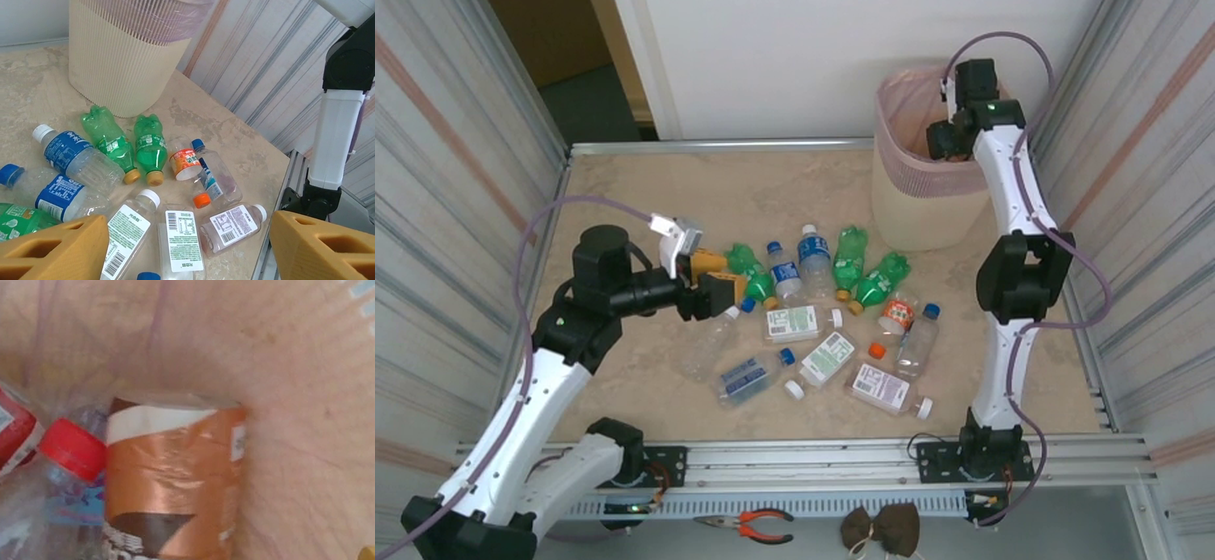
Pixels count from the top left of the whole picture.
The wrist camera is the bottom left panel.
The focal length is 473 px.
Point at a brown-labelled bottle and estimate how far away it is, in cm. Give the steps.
Position in the image: (168, 557)
Opposite edges: (103, 544), (230, 550)
Size in the image = √((230 − 103)² + (550 − 544)²) = 127 px
Actual size ≈ 5.4 cm
Distance = focal length × actual size / size in the image = 473 × 5.4 / 127 = 20.1 cm
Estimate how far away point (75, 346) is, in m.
0.236
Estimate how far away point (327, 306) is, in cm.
13.7
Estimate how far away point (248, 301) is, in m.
0.160
